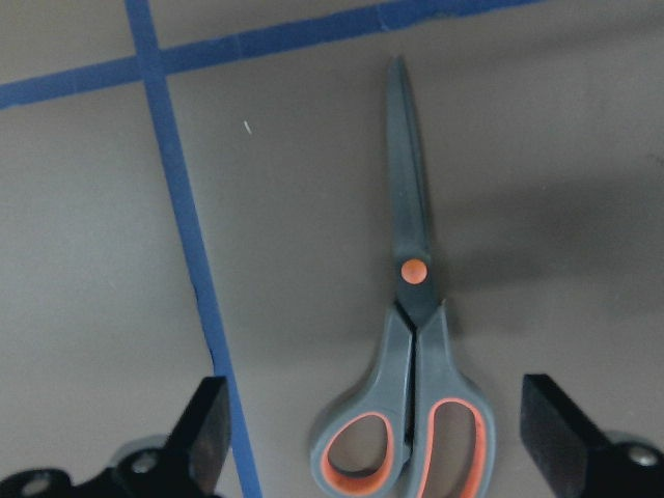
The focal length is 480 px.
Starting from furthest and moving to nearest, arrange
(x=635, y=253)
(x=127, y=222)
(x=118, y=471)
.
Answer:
1. (x=127, y=222)
2. (x=635, y=253)
3. (x=118, y=471)

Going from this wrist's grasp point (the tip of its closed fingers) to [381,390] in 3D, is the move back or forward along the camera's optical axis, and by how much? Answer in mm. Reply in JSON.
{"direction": "forward", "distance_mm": 54}

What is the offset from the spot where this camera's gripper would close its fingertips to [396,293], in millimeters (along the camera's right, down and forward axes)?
(15, -39, 50)

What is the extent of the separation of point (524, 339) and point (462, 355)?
0.090ft

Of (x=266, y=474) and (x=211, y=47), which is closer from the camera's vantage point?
(x=211, y=47)

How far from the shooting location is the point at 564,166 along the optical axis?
0.190 meters

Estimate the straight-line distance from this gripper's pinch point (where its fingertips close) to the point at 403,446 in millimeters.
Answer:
68

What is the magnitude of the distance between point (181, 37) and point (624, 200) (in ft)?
0.629

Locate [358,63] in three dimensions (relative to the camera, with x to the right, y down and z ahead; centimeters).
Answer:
(0.9, -7.4, 19.2)

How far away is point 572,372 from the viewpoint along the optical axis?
0.684ft

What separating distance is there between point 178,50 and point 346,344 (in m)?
0.146

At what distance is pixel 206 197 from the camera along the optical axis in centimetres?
21.3

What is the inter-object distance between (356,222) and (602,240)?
0.100 meters

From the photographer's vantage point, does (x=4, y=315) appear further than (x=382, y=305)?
Yes

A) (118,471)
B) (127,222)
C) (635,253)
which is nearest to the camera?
(118,471)

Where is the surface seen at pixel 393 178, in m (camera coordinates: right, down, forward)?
(0.024, -0.028, 0.198)

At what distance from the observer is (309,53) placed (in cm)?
19.4

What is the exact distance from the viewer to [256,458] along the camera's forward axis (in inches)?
9.33

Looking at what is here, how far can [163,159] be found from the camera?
212mm

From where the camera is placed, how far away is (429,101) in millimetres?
191

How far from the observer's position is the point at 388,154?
0.197 meters

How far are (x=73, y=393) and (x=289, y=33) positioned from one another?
203mm

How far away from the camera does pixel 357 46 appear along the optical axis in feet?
0.625

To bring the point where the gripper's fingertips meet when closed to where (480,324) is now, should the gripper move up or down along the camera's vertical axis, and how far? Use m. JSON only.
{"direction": "up", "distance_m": 0.025}

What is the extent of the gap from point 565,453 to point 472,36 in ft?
0.483

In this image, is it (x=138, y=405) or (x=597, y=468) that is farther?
(x=138, y=405)

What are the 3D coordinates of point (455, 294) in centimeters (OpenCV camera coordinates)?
(5.2, 2.0, 20.8)
